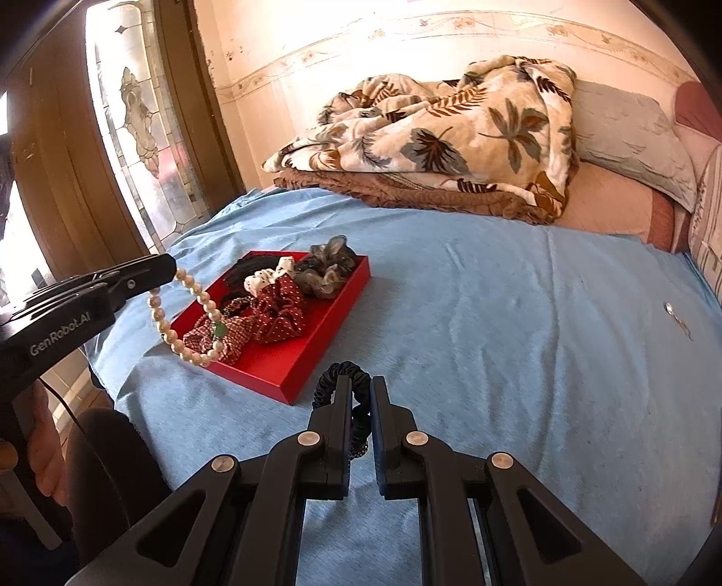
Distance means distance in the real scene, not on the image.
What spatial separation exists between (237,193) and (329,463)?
4.686ft

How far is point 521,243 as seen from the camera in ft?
1.377

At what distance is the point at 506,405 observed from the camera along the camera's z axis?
0.225m

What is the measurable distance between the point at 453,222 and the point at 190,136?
1.179 meters

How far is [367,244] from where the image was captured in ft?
1.624

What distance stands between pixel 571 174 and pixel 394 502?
60.7 centimetres

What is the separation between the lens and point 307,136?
2.389 ft

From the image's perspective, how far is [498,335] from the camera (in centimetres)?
29.1

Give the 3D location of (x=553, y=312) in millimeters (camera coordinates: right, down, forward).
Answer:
(256, -1, 296)

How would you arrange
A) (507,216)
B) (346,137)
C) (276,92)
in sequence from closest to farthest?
(507,216), (346,137), (276,92)

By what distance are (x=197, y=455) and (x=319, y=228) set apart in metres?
0.471

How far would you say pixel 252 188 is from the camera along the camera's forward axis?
1.263m

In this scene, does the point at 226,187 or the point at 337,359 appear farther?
the point at 226,187

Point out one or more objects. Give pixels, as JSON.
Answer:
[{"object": "black coiled hair tie", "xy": [333, 374]}]

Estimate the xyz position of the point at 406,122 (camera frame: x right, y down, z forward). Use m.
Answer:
(0.116, -0.440, 0.525)

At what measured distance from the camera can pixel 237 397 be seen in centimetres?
27.8

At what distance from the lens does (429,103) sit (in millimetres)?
527

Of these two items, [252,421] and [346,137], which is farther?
[346,137]
